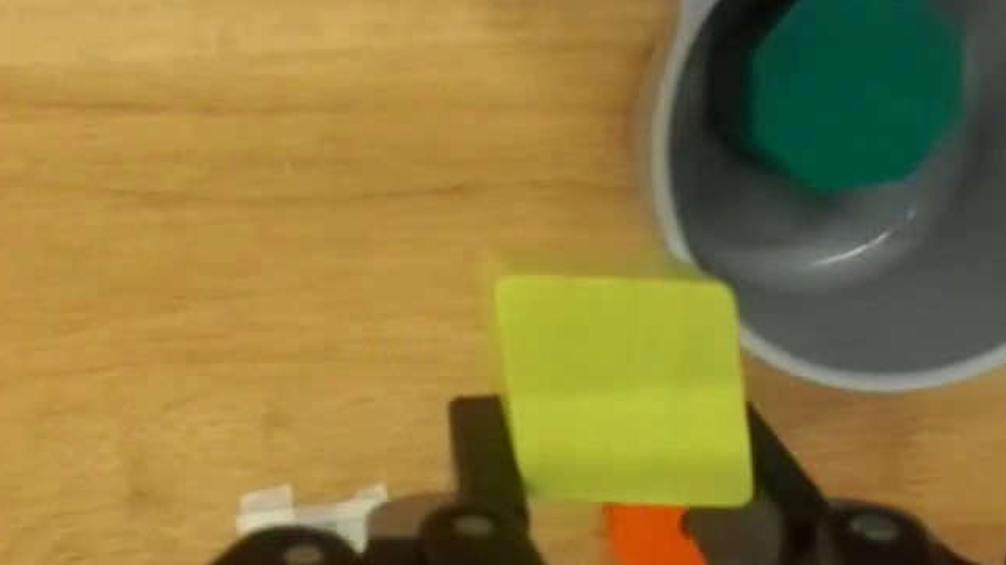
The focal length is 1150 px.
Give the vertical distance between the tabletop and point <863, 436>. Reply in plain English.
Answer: Point <863, 436> is 0 millimeters above the tabletop.
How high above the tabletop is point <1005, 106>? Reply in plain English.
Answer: Point <1005, 106> is 19 millimeters above the tabletop.
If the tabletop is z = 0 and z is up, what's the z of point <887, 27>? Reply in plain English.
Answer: Measured up from the tabletop, point <887, 27> is at 37 millimeters.
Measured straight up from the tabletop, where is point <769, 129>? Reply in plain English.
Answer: Measured up from the tabletop, point <769, 129> is at 37 millimeters.
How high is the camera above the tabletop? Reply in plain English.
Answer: The lens's height over the tabletop is 259 millimeters.
